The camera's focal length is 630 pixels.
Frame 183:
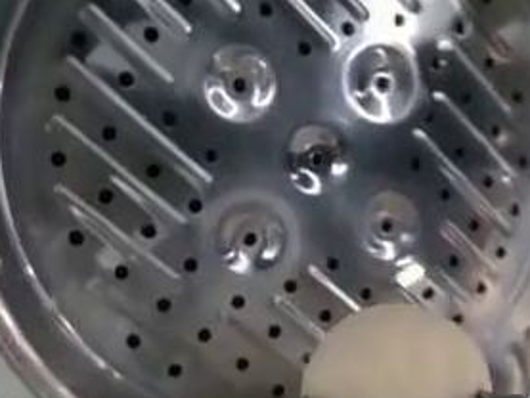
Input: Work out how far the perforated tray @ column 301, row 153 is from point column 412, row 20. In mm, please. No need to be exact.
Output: 89
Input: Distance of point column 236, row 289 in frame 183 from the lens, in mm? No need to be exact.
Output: 314
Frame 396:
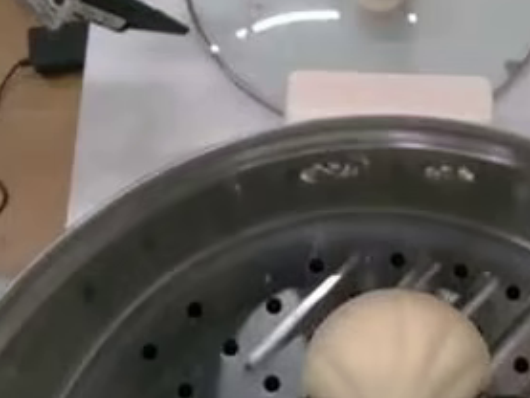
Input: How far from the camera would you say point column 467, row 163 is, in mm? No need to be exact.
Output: 219
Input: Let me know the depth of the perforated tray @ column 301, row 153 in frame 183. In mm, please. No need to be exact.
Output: 316
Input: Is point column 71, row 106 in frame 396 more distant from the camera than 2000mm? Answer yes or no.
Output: no
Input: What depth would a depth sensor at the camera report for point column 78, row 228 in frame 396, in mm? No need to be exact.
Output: 207
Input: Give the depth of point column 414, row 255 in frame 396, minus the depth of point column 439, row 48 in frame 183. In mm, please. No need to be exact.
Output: -65
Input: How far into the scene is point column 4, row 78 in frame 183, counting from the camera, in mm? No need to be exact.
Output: 283
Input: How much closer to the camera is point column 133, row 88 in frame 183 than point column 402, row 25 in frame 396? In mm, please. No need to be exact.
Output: 159
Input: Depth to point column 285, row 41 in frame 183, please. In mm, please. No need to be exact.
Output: 310
